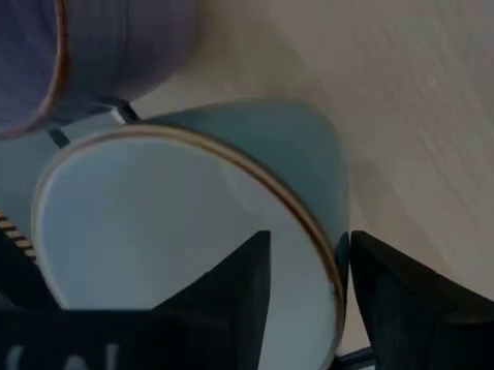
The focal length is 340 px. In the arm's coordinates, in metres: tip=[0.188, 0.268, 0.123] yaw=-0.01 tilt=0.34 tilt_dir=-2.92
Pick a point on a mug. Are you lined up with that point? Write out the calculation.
Mug: at (92, 42)
Spot straight below the gripper: (355, 162)
Error right in the picture ≈ -0.067 m
Error up in the picture ≈ 0.062 m
Picture right, in the arm's axes = (cos(yaw), sin(yaw)) = (cos(-0.01), sin(-0.01)) = (1.000, -0.010)
Picture up, in the arm's axes = (-sin(yaw), cos(yaw)) = (0.010, 1.000)
Move = error right × picture right + error up × picture up = -0.067 × (1.000, -0.010) + 0.062 × (0.010, 1.000) = (-0.066, 0.063) m
New position = tip + move = (0.188, 0.268) + (-0.066, 0.063) = (0.122, 0.331) m
Distance to move = √((-0.066)² + 0.063²) = 0.091 m
Lined up (within 0.02 m)? 0.091 ≥ 0.02, so no
